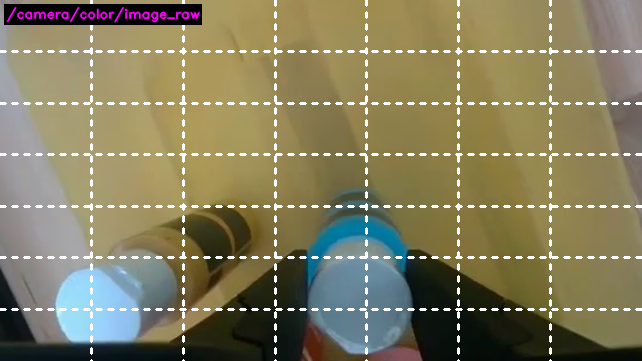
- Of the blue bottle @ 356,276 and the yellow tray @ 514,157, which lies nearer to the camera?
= blue bottle
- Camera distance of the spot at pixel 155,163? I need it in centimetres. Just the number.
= 20.8
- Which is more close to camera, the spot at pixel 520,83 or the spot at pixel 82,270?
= spot at pixel 82,270
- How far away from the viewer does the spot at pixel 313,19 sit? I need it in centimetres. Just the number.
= 18.9
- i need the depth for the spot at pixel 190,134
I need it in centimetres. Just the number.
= 20.3
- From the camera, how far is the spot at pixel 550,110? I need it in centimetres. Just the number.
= 17.7
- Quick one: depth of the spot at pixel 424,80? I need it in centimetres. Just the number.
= 18.4
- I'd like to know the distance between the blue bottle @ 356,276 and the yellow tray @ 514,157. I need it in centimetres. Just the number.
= 12.8
